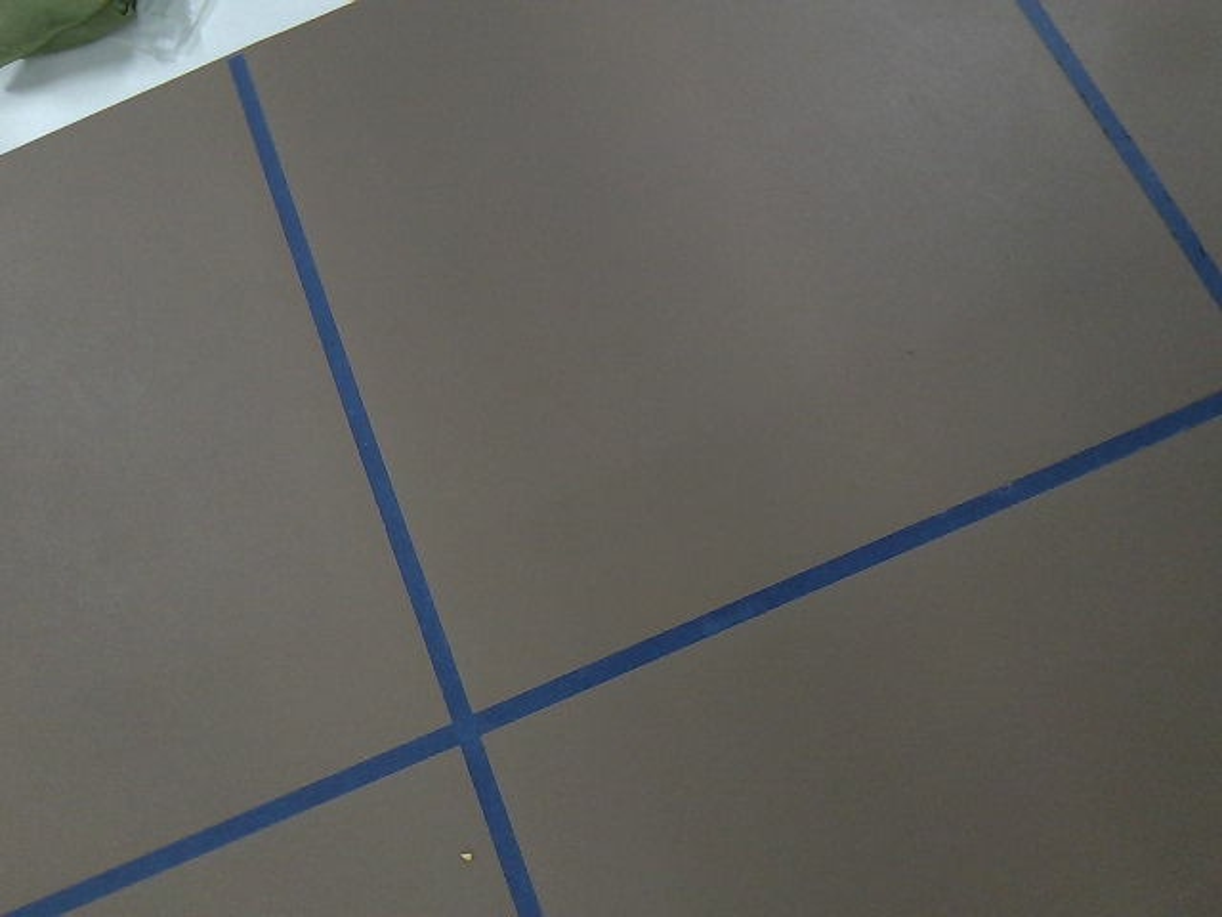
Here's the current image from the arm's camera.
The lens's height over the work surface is 40.8 cm.
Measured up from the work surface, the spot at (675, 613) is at 0.0 cm.
